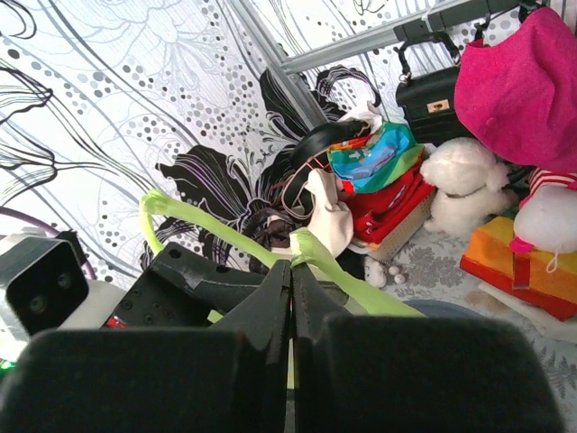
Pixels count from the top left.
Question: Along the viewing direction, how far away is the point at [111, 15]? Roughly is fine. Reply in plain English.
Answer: Seen from the camera, the point at [111, 15] lies at a depth of 27 inches.

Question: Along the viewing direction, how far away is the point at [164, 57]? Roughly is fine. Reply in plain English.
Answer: Seen from the camera, the point at [164, 57] lies at a depth of 30 inches.

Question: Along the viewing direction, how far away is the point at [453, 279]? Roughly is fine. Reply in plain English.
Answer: Seen from the camera, the point at [453, 279] lies at a depth of 27 inches.

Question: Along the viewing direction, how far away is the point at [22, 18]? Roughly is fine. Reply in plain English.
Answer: Seen from the camera, the point at [22, 18] lies at a depth of 24 inches.

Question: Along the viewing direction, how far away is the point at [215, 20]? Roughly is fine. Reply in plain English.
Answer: Seen from the camera, the point at [215, 20] lies at a depth of 32 inches.

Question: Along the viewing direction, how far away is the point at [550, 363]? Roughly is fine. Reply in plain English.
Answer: Seen from the camera, the point at [550, 363] lies at a depth of 20 inches.

